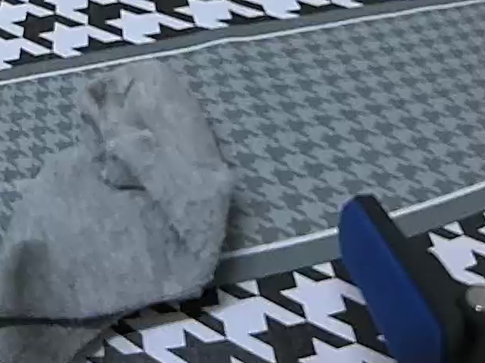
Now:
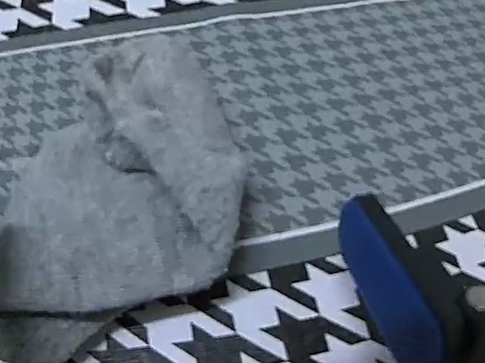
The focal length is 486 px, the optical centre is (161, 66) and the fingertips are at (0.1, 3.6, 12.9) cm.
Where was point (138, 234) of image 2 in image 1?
[131, 246]
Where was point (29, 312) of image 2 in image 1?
[30, 319]
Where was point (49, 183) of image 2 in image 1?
[49, 201]
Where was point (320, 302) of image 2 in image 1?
[307, 308]
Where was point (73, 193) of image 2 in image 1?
[71, 209]
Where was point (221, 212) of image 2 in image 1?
[207, 223]
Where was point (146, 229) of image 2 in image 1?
[138, 241]
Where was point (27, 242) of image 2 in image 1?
[28, 254]
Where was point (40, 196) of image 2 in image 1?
[41, 213]
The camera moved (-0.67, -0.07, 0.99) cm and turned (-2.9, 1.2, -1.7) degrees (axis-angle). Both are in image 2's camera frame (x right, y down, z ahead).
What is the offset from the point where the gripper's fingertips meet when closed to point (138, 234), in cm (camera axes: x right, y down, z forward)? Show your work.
Same point in image 1: (131, 246)
Lens distortion: small
With the camera's turn undone = (131, 246) rotated by (2.9, -1.2, 1.7) degrees = (116, 218)
Parallax in x = 116 − 138 = -22 px
Pixels from centre = 116 − 161 = -45 px
Depth = (focal length × move right − pixels from centre × move ahead) / parallax = (486 × (-0.67) − (-45) × 0.99) / (-22) = (-325.62 − (-44.55)) / (-22) = -281.07 / (-22) = 12.8 cm
Right of the camera ≈ -0.7 cm
Down from the camera ≈ 4.6 cm
From the fingertips = (right, down, depth) − fingertips = (-0.7, 4.6, 12.8) − (0.1, 3.6, 12.9) = (-0.8, 1.0, -0.1) cm
Between the fingers? yes
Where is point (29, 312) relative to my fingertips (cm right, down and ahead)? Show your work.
Same point in image 1: (30, 319)
Lens distortion: too large to triangulate
Depth ≈ 11.2 cm
Right of the camera ≈ -3.5 cm
Down from the camera ≈ 6.5 cm
From the fingertips = (right, down, depth) − fingertips = (-3.5, 6.5, 11.2) − (0.1, 3.6, 12.9) = (-3.6, 2.9, -1.7) cm
Between the fingers? no
